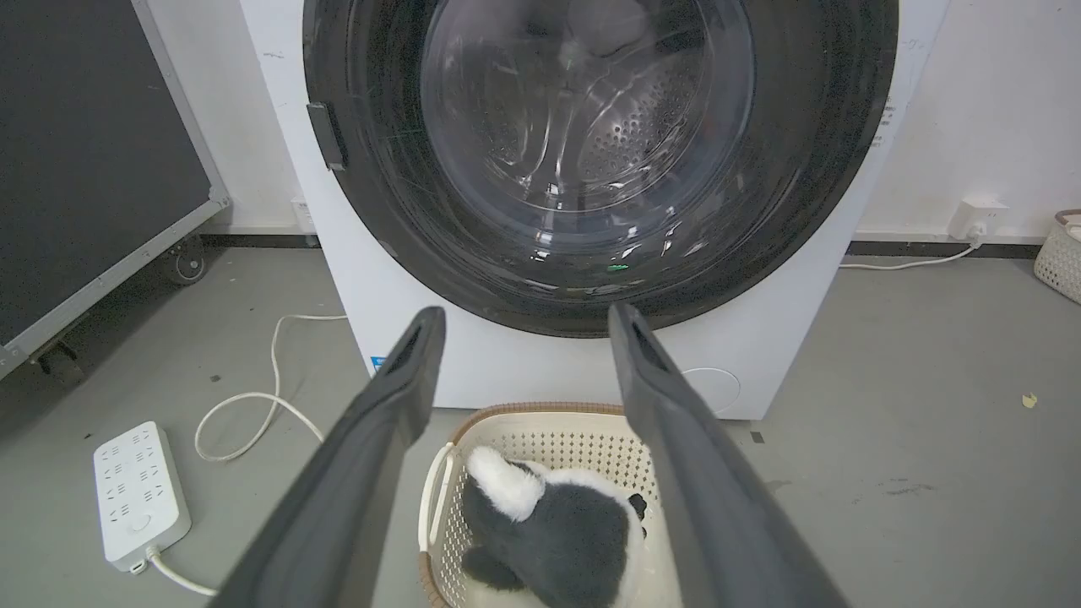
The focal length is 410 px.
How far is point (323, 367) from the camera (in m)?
0.796
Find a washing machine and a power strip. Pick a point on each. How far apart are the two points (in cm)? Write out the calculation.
Washing machine: pixel (568, 154), depth: about 45.1 cm
Power strip: pixel (140, 496), depth: about 56.5 cm
Gap across the image: about 75.1 cm
Depth gap = 56.5 - 45.1 = 11.4 cm
Straight-line distance = sqrt(gap across the image^2 + depth gap^2) = sqrt(75.1^2 + 11.4^2) = 76.0 cm
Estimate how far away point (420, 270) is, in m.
0.464
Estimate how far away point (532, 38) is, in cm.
38.1
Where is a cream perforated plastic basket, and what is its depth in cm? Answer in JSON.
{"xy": [572, 436], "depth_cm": 53.8}
